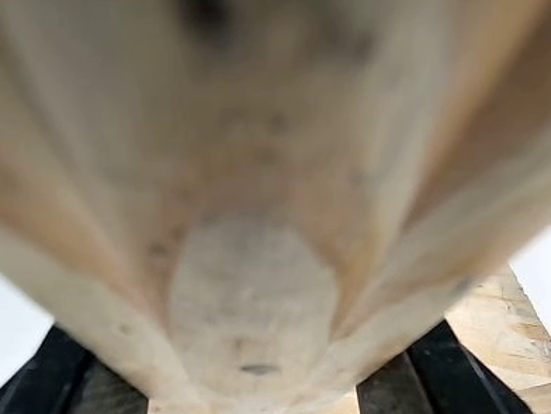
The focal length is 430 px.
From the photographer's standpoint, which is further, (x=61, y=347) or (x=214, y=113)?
(x=61, y=347)

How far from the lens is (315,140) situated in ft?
0.14

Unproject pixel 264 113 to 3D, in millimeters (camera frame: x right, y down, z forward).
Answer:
(-1, -8, 41)

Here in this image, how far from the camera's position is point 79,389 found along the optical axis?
56 mm

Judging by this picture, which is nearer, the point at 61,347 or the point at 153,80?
the point at 153,80

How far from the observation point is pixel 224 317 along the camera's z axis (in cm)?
5.5

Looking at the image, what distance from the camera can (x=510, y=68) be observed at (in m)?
0.04

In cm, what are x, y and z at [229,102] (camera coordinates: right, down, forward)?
(-0.4, -0.9, 4.0)

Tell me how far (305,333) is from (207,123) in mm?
33

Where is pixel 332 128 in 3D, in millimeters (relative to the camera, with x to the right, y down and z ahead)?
(5, -7, 43)

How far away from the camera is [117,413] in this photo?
0.06 meters

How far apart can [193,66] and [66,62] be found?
11 mm

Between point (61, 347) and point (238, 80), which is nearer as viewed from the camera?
point (238, 80)

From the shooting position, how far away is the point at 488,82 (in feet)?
0.15

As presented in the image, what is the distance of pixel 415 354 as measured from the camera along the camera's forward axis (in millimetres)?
64

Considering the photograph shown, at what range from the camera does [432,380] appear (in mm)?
61

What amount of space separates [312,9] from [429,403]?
52mm

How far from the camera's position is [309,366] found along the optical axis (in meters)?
0.07
